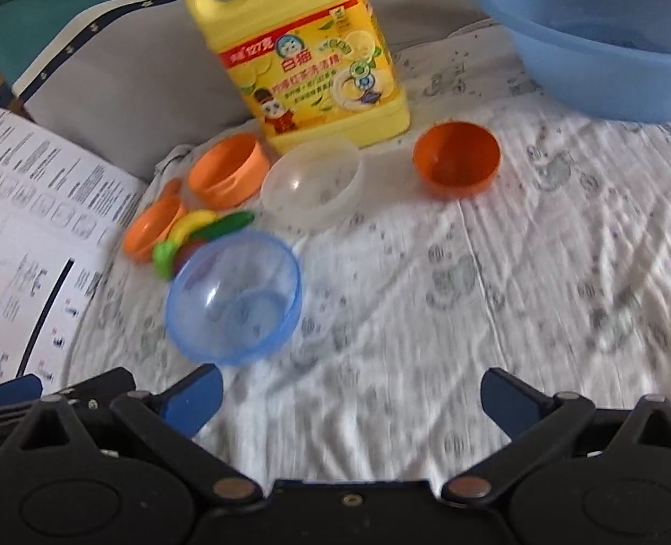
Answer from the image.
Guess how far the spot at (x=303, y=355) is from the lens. 26.8 cm
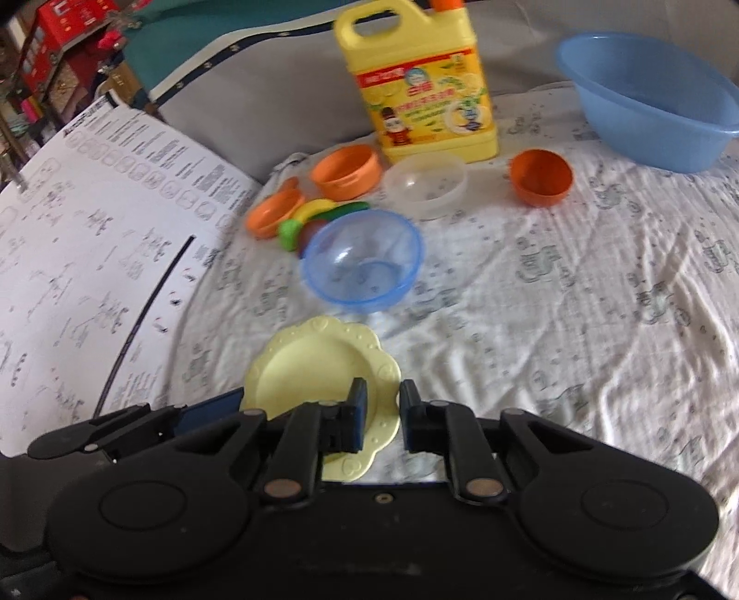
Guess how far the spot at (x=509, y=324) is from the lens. 25.0 cm
